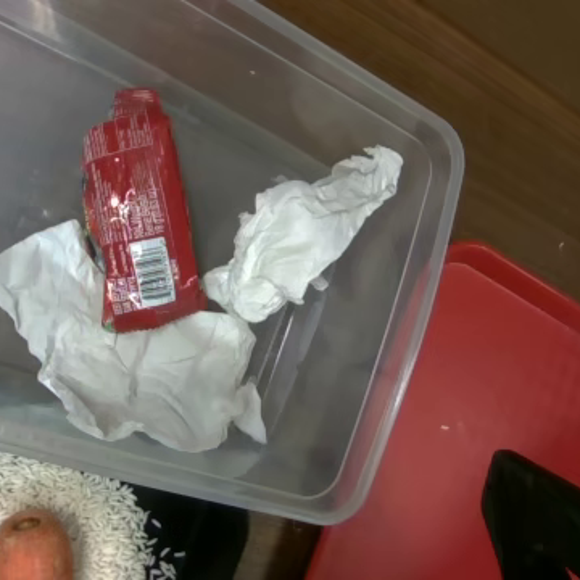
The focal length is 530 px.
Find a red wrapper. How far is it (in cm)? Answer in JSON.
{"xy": [134, 202], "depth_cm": 25.0}
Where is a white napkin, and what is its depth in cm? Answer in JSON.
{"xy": [149, 381], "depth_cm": 26.1}
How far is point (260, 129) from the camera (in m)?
0.305
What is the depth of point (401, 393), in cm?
22.7
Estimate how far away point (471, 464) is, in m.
0.369
